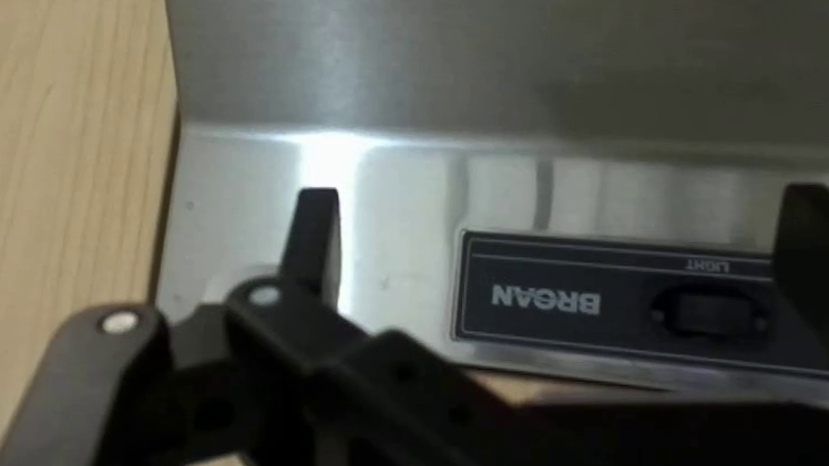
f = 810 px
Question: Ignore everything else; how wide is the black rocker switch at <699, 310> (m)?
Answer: 0.014 meters

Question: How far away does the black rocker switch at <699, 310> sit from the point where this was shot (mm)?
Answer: 214 millimeters

